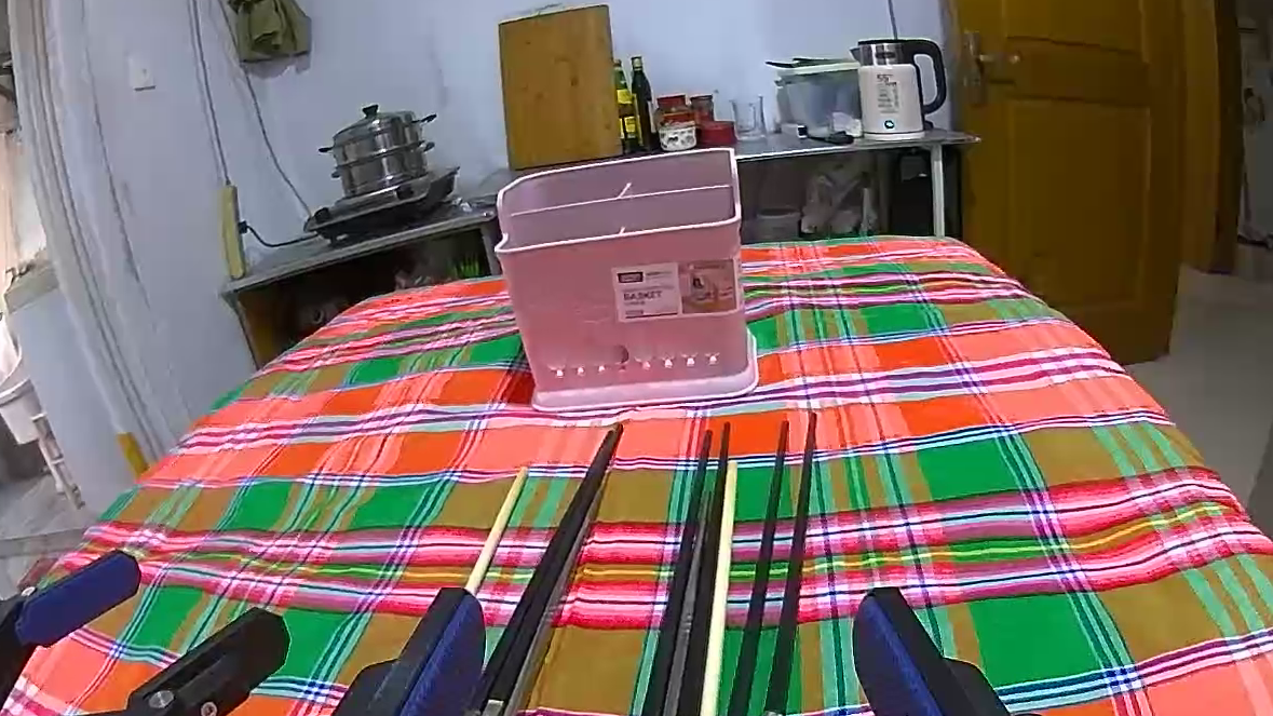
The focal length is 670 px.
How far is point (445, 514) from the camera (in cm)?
33.7
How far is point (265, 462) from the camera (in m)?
0.418
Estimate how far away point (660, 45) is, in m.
1.606
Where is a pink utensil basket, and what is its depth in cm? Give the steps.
Location: (617, 254)
Edge pixels: (509, 294), (738, 270)
Size in the image = sqrt((738 - 509)**2 + (294 - 270)**2) = 230 px
Actual size ~ 13.7 cm
Depth = focal length * actual size / size in the image = 670 * 13.7 / 230 = 39.9 cm
